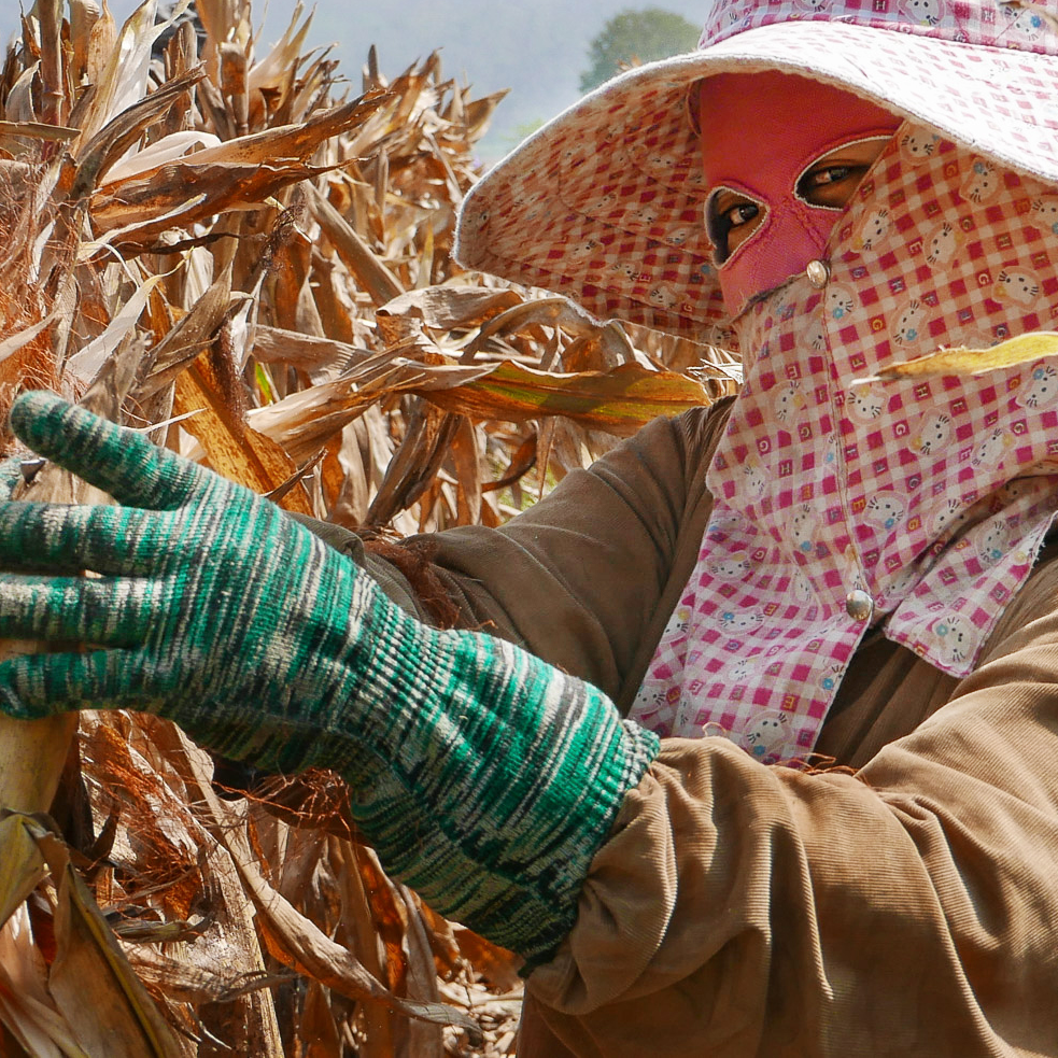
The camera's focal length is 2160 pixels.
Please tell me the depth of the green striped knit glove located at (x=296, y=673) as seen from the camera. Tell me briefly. 70.8 cm, roughly.
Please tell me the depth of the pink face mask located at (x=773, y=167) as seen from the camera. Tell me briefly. 97.1 cm, roughly.
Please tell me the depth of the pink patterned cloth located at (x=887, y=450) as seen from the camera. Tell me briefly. 93.1 cm, roughly.
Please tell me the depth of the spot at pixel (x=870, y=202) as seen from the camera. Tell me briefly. 94.2 cm, roughly.
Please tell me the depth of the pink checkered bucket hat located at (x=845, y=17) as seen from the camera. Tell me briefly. 97.0 cm, roughly.
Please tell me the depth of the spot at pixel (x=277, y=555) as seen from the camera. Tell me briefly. 71.4 cm, roughly.
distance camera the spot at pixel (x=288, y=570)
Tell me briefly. 71.2 cm from the camera.
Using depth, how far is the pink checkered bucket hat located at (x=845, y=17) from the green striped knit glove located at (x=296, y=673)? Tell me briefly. That's roughly 42.5 cm.
